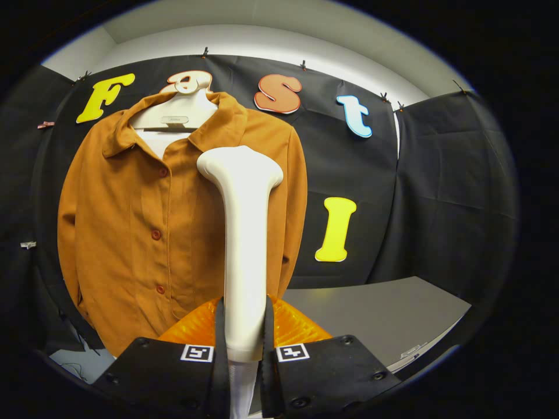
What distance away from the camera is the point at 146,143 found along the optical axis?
21.3 centimetres

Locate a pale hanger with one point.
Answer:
(173,114)

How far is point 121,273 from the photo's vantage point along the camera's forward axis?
0.643 ft

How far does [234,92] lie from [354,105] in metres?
0.58

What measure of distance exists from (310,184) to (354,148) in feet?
1.02

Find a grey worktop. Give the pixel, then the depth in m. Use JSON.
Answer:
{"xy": [382, 318], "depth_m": 0.277}

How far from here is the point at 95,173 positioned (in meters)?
0.19

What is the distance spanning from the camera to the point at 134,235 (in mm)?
207

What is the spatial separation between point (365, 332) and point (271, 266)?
0.751ft

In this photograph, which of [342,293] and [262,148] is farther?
[342,293]

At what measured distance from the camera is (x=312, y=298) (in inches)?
14.09

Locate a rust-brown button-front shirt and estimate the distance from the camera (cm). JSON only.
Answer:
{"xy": [143, 227], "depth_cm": 21.0}

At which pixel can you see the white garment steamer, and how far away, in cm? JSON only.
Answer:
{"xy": [245, 244], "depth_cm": 12.0}

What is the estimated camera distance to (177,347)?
0.171 feet

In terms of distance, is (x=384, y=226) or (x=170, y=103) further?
(x=384, y=226)

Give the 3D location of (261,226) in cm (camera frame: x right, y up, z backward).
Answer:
(-1.2, -1.3, -13.0)

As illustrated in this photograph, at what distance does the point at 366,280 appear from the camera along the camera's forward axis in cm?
87.0

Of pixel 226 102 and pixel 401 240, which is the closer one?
pixel 226 102

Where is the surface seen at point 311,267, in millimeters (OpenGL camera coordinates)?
(141, -279, -766)

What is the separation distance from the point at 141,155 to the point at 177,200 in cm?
9.9

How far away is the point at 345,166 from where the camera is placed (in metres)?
0.77
